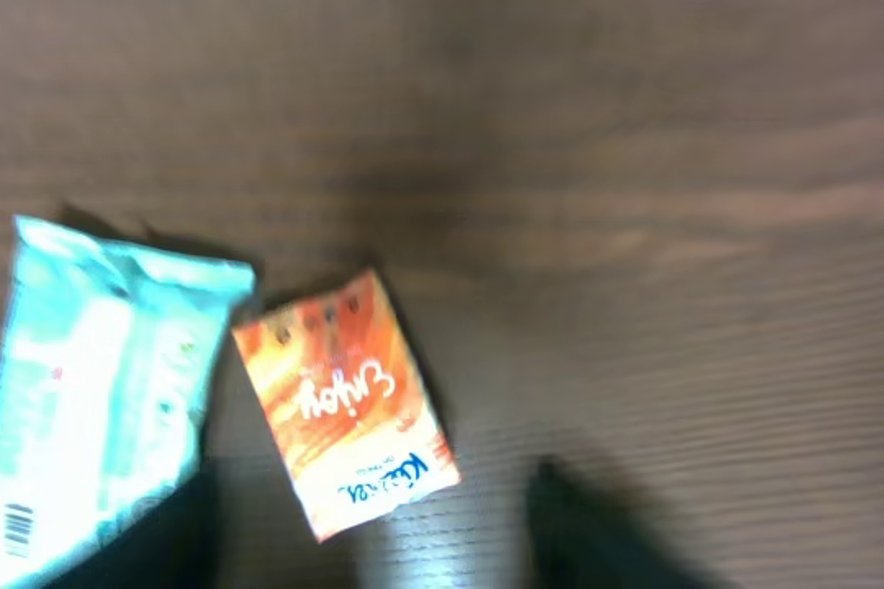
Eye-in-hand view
### Which direction, right or left from the camera's perspective, does the green packet at (120, 305) travel if someone pushes it directly away from the orange pouch?
left

### If someone said the camera shows the green packet at (120, 305) on the gripper's right, would you agree or disagree?
disagree

